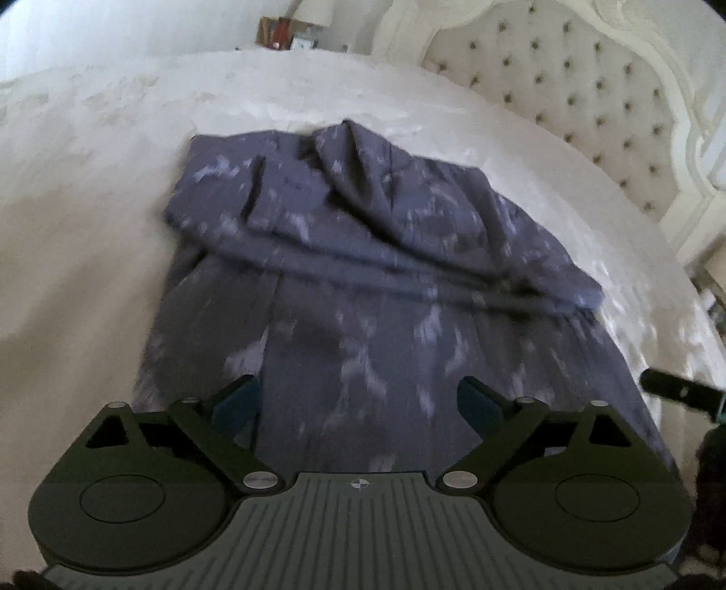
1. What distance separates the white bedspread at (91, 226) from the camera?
About 0.189 m
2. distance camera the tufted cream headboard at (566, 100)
About 1.038 m
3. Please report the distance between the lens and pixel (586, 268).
About 0.498 m
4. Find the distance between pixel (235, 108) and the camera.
About 0.416 m
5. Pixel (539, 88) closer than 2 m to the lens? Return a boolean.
True
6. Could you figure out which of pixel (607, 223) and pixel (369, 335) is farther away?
Pixel (607, 223)
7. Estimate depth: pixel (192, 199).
About 0.232 m
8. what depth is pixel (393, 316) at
About 0.258 m
